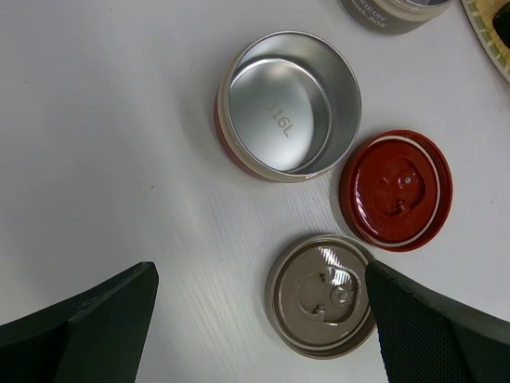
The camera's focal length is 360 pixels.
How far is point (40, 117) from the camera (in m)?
0.27
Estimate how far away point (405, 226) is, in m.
0.36
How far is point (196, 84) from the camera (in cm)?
30.4
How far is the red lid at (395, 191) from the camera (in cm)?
35.1
